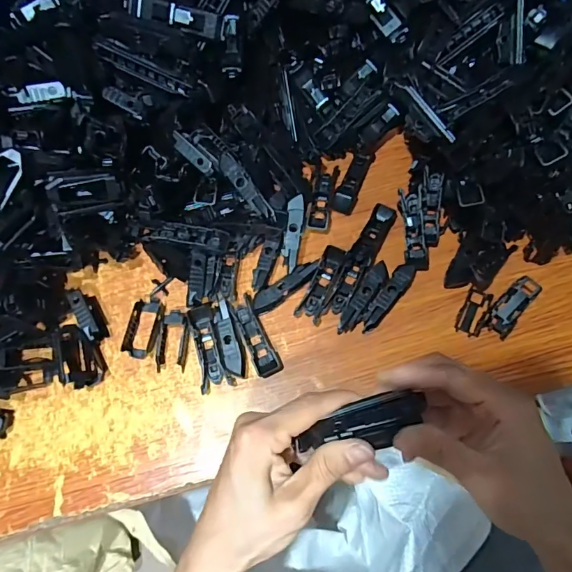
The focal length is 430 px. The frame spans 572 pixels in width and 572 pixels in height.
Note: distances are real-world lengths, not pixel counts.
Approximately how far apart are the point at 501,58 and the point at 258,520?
382 millimetres

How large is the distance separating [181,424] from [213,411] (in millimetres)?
26

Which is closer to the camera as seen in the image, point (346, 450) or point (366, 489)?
point (346, 450)

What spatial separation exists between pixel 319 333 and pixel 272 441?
127 millimetres

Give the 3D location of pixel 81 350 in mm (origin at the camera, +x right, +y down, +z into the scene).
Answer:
(-166, 52, 351)

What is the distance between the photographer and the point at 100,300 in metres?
0.368

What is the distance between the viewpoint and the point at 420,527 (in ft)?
1.198

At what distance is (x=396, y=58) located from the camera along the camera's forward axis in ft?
1.182

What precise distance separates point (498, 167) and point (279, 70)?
20.3 cm

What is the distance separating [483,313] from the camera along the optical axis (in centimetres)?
34.6

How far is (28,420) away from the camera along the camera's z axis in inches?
13.19

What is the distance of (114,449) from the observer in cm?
32.6

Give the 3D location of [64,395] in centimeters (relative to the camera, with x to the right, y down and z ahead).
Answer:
(-17.5, 8.6, 34.2)

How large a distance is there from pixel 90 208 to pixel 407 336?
265 mm

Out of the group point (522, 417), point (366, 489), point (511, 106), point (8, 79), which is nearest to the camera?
point (522, 417)

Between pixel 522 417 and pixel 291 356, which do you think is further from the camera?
pixel 291 356

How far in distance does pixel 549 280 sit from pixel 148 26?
1.200 feet

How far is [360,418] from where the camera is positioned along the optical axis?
246 millimetres

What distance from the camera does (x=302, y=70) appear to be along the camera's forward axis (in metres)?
0.380

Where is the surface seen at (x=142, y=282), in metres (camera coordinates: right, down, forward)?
(-0.124, -0.003, 0.374)

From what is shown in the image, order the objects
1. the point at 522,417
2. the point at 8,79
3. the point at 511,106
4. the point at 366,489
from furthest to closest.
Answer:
the point at 366,489 → the point at 511,106 → the point at 8,79 → the point at 522,417

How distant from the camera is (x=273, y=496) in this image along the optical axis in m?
0.234

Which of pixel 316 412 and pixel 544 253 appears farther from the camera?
pixel 544 253
